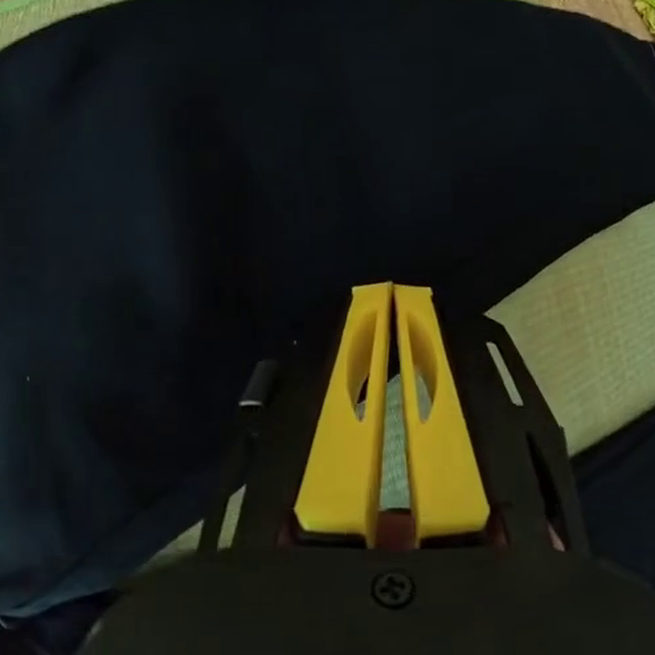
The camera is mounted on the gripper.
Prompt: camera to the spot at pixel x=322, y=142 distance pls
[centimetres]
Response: 20.4 cm

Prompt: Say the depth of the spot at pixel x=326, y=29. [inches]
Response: 8.1 in

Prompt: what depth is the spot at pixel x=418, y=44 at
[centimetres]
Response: 22.2 cm

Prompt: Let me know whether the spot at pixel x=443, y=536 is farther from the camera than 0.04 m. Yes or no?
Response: Yes

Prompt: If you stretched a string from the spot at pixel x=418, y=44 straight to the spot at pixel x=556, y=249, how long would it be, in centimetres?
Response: 19.1 cm

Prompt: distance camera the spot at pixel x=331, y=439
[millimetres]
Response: 79 mm

